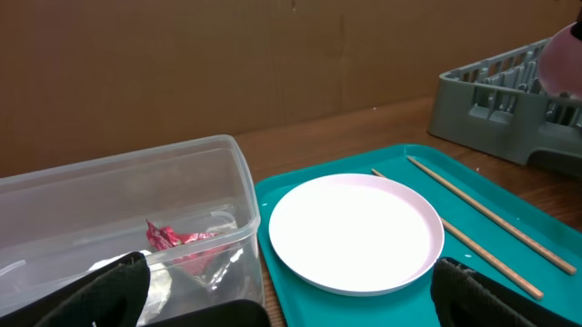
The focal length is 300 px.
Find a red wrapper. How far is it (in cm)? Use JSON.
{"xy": [165, 239], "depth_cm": 34.3}
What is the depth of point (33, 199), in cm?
32.2
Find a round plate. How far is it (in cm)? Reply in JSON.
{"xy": [356, 232], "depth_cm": 33.7}
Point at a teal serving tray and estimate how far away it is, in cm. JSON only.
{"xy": [314, 308], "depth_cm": 26.6}
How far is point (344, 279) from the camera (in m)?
0.285
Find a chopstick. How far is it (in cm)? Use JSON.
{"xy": [546, 253], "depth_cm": 28.8}
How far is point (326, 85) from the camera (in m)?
0.627
